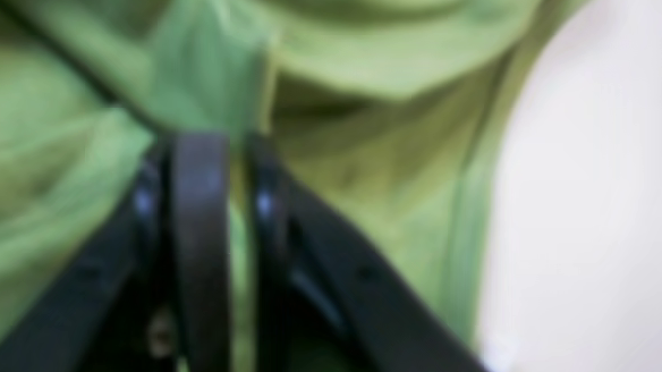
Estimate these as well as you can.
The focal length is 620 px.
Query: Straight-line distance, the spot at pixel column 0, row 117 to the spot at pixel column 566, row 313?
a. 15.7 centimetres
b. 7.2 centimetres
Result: a.
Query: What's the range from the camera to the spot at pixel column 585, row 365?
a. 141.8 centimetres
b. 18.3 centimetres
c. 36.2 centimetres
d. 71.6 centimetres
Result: b.
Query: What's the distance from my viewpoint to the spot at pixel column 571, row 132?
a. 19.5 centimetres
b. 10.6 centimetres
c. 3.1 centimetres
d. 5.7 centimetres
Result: a.
